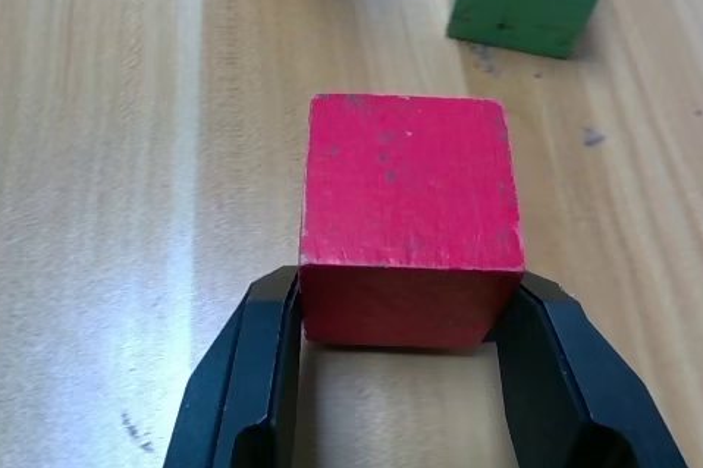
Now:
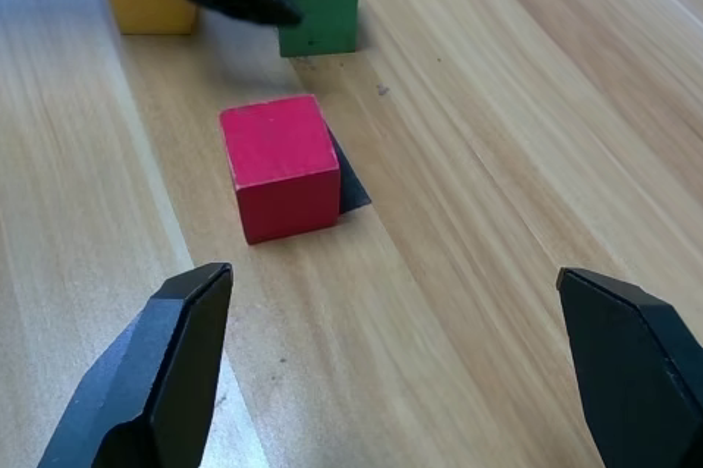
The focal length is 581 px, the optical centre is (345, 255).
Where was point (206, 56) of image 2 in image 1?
[332, 1]
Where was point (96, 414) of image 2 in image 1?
on the gripper
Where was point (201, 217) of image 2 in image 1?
[232, 272]
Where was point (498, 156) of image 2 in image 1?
out of view
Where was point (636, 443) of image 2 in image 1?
on the gripper
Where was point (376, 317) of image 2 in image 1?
out of view
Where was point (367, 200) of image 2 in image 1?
hidden
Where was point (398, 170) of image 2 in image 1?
[583, 292]
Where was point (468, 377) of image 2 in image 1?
out of view
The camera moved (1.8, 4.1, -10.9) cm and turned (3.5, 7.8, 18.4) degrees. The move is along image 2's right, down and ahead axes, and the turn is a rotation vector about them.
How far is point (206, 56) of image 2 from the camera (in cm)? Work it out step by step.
Same point in image 1: (332, 1)
Lens distortion: small
With the camera's turn undone = (332, 1) rotated by (-3.5, -7.8, -18.4) degrees = (180, 66)
Parallax in x = 180 - 206 = -26 px
Pixels from centre = 180 - 345 = -165 px
Depth = (focal length · move right - pixels from centre · move ahead) / parallax = (581 · 1.8 - (-165) · (-10.9)) / (-26) = (1045.8 - 1798.5) / (-26) = -752.7 / (-26) = 29.0 cm
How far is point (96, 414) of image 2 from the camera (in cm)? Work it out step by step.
Same point in image 1: it moves with the camera, so can't triangulate
Estimated depth ≈ 7.8 cm
